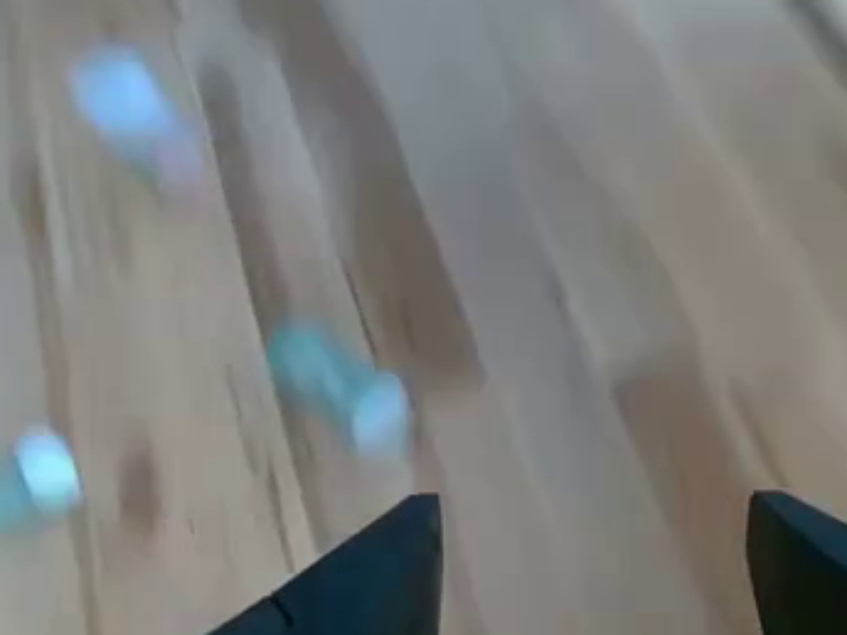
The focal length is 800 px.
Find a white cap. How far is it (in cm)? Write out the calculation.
Location: (50, 471)
Edge pixels: (32, 432), (65, 509)
Apparent size = √((65 - 32)² + (509 - 432)²) = 84 px
Actual size ≈ 3.5 cm
Distance = focal length · actual size / apparent size = 800 · 3.5 / 84 = 33.3 cm
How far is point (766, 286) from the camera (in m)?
0.338
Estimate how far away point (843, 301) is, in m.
0.333
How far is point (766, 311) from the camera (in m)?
0.334
